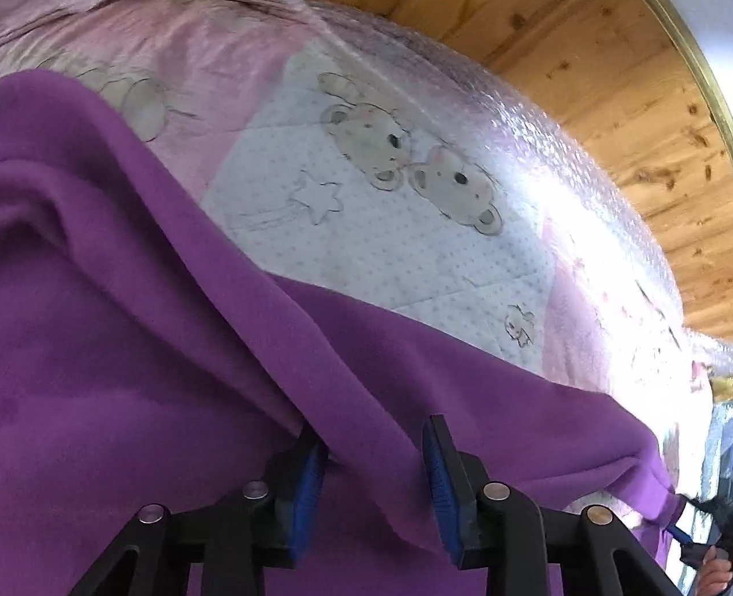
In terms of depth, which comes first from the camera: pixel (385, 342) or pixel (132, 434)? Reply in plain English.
When pixel (385, 342) and pixel (132, 434) are compared by distance to the camera, the closer is pixel (132, 434).
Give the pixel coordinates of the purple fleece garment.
(87, 373)
